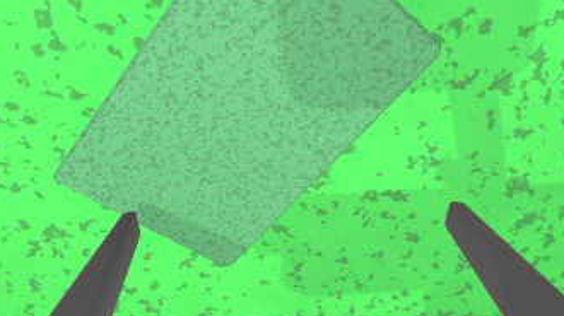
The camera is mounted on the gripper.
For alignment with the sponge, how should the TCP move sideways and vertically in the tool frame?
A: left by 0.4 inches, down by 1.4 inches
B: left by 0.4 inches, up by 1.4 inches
B: left by 0.4 inches, up by 1.4 inches

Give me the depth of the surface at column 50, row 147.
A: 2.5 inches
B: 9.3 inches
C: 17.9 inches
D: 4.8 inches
D: 4.8 inches

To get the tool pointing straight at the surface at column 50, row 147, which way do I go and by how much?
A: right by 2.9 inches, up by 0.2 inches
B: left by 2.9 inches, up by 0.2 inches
B: left by 2.9 inches, up by 0.2 inches

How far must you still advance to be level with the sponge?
0.2 inches

